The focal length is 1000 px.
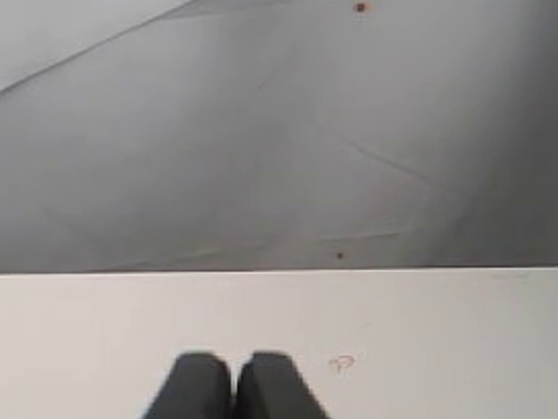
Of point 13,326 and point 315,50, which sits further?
point 315,50

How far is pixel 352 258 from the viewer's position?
102.4cm

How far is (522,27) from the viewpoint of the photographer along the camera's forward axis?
0.951 meters

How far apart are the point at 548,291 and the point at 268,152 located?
1.185 ft

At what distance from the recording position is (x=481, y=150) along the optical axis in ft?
3.255

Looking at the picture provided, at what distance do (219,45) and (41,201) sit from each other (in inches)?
9.18

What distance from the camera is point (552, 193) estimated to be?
1.013 metres

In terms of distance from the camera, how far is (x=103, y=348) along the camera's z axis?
2.010 feet

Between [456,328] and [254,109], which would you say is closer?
[456,328]

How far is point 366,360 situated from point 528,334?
0.107 meters

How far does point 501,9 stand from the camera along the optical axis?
0.944 metres

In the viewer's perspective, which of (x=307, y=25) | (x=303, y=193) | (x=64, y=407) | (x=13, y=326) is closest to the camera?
(x=64, y=407)

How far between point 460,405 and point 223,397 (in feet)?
1.564

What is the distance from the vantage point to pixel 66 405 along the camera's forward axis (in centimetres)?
55.3

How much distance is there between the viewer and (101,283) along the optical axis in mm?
699

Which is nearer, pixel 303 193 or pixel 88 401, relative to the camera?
pixel 88 401

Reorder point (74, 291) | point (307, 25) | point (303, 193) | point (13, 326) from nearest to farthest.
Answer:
point (13, 326) → point (74, 291) → point (307, 25) → point (303, 193)

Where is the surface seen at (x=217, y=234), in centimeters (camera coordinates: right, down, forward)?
(-6.1, 2.5, 100.6)

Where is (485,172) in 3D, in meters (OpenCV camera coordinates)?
(0.201, -0.036, 1.001)

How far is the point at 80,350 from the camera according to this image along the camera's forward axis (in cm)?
61.0

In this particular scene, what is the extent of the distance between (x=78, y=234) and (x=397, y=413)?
524 mm

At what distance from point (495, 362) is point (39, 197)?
0.531 m

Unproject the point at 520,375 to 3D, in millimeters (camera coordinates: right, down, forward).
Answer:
(138, 95, 590)
